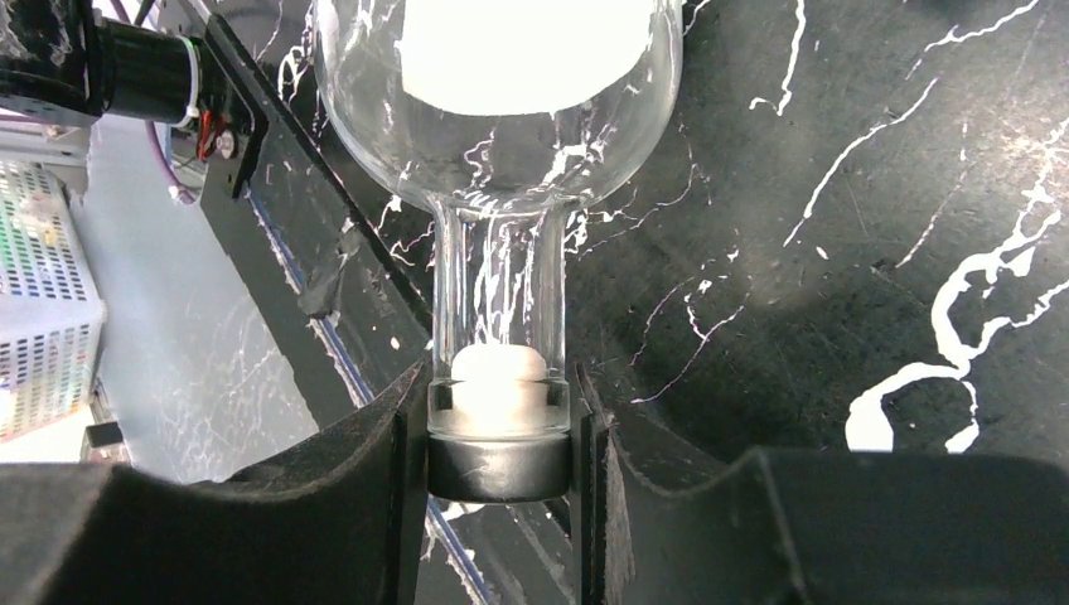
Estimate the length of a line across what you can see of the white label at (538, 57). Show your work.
True size ≈ 5.1 cm
Edges: (401, 57), (638, 57)
Size in the image = 638 - 401 = 237 px
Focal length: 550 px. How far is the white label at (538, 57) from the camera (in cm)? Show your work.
Depth = focal length * true size / size in the image = 550 * 5.1 / 237 = 11.8 cm
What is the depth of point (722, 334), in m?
0.177
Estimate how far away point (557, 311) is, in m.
0.131
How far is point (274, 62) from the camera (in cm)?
34.6
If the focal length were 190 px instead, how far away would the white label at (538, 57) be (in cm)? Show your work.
Depth = focal length * true size / size in the image = 190 * 5.1 / 237 = 4.1 cm
